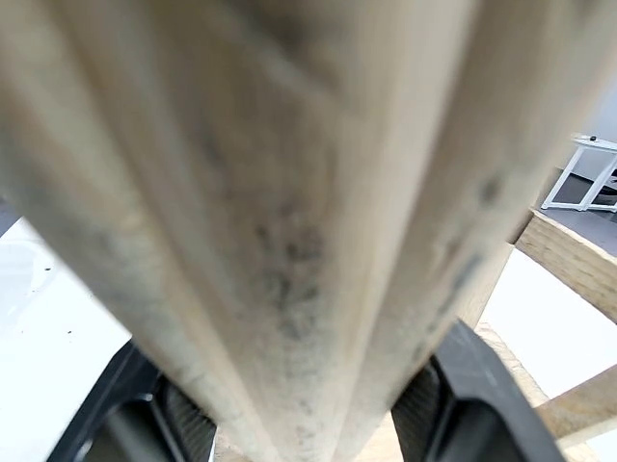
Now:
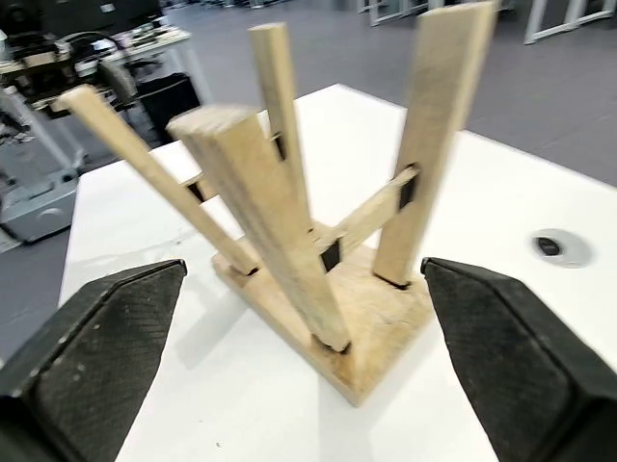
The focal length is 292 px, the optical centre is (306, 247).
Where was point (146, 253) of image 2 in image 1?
hidden
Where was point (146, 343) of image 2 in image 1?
on the gripper
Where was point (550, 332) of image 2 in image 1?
on the gripper
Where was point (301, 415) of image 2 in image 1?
out of view
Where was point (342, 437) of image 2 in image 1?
out of view
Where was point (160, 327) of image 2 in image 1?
on the gripper
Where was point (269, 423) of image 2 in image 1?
out of view
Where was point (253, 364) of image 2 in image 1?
out of view
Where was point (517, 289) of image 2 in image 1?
on the gripper
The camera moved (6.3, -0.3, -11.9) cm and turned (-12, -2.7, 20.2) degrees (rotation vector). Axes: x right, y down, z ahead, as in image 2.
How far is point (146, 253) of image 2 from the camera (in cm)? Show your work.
Match in image 1: hidden, so can't triangulate
Estimated depth ≈ 43.9 cm
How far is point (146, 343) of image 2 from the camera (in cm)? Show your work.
Match in image 1: it moves with the camera, so can't triangulate
Estimated depth ≈ 7.7 cm
